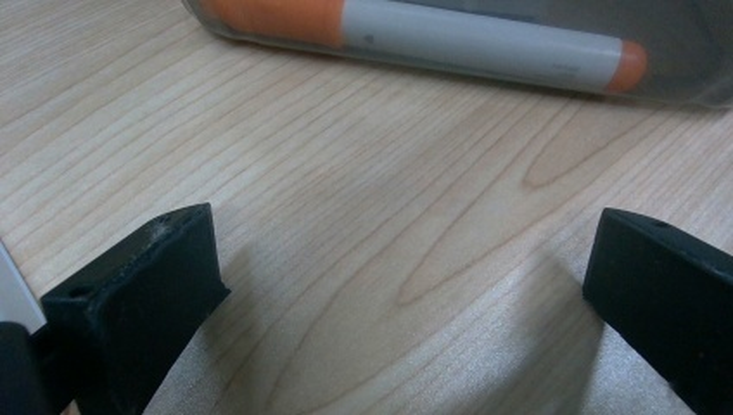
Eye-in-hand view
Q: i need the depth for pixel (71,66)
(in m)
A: 0.127 meters
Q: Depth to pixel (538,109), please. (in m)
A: 0.123 meters
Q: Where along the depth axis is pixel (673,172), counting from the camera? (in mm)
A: 114 millimeters
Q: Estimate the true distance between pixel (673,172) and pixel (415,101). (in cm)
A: 8.2 centimeters
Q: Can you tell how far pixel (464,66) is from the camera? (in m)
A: 0.116 meters
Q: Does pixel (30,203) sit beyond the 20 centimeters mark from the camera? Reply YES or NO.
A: NO
